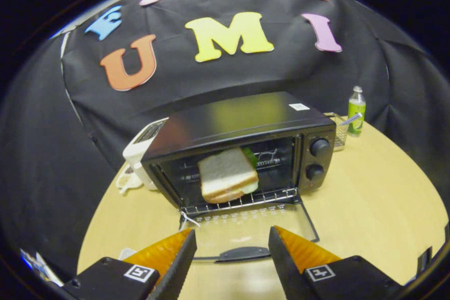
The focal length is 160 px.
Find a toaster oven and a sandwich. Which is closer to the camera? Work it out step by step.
Toaster oven: pixel (239, 144), depth: about 22.9 cm
Sandwich: pixel (228, 175), depth: about 28.8 cm
Compare the depths: 22.9 < 28.8
Closer: toaster oven
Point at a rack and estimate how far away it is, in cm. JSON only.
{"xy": [242, 201], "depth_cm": 31.3}
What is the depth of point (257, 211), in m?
0.322
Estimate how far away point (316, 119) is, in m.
0.227
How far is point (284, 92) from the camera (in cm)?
37.4
